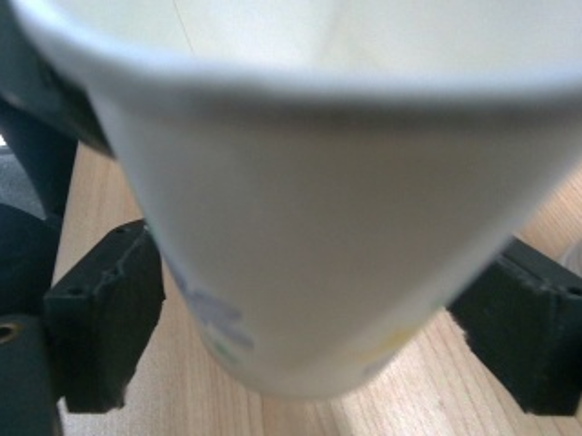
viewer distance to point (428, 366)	0.162 metres
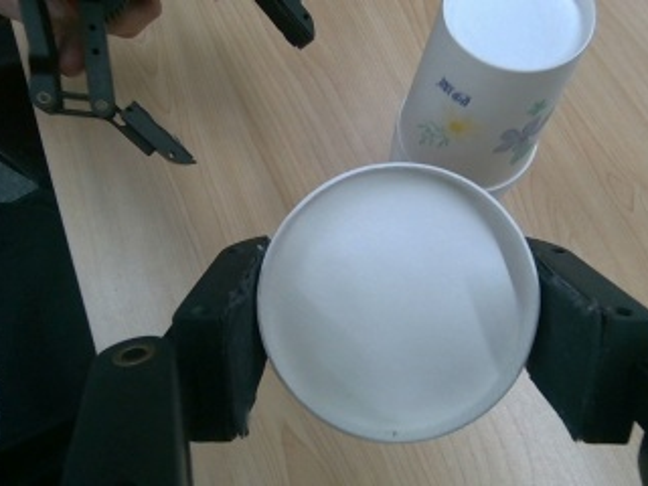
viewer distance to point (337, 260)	0.087 metres
